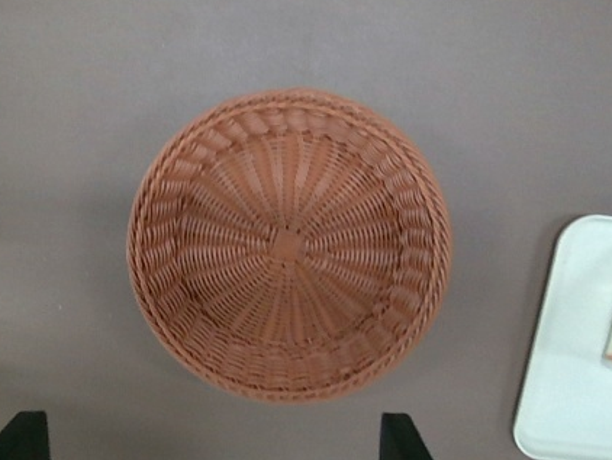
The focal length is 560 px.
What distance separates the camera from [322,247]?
0.552 metres

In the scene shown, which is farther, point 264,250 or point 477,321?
point 477,321

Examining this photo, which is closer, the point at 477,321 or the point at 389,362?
the point at 389,362

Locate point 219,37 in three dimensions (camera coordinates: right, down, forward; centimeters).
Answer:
(-8.1, -18.0, 52.4)

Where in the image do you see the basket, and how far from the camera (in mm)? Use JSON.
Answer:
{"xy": [289, 245], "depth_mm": 550}

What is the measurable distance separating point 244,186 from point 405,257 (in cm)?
16.9

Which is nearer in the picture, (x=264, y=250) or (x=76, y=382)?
(x=264, y=250)

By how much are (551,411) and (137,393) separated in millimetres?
442

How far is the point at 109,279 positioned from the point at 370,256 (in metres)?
0.267

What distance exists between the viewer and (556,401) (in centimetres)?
60.8

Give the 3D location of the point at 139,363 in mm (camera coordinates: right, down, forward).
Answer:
(-178, 142, 585)

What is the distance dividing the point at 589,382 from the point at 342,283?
0.928ft

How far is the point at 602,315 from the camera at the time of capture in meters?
0.592

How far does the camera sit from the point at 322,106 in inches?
19.08

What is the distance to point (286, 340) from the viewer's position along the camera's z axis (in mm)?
571

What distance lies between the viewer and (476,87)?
54.3 cm

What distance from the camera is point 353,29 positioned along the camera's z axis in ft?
1.732

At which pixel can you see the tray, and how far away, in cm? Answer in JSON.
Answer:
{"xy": [582, 393], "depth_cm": 60.8}

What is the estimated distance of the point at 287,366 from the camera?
56.1cm
